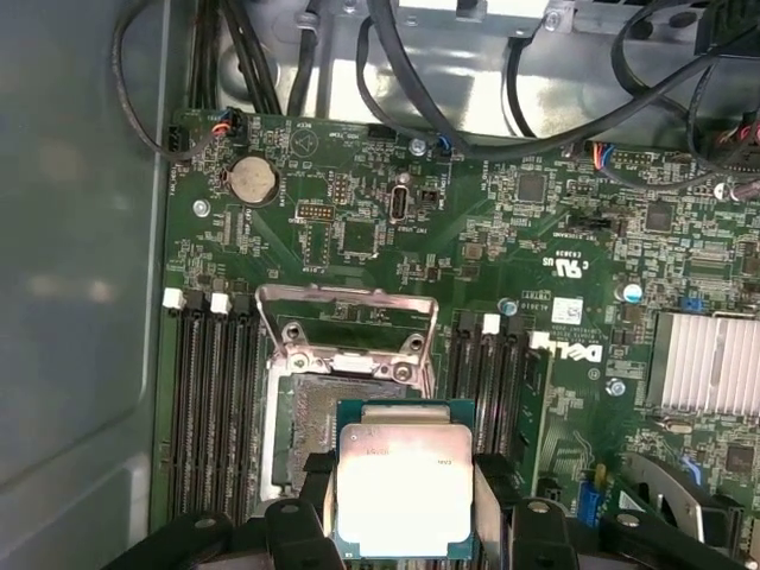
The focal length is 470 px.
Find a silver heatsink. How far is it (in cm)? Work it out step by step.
Position in the image: (705, 361)
Edge pixels: (703, 411), (710, 318)
Size in pixels = √((710 − 703)² + (411 − 318)²) = 93 px
Real size ≈ 4.1 cm
Distance = focal length × real size ÷ size in pixels = 470 × 4.1 ÷ 93 = 20.7 cm
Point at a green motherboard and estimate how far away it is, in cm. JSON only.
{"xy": [537, 242], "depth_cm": 21.1}
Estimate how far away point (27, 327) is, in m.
0.141
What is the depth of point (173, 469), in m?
0.222
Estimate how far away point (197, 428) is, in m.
0.220
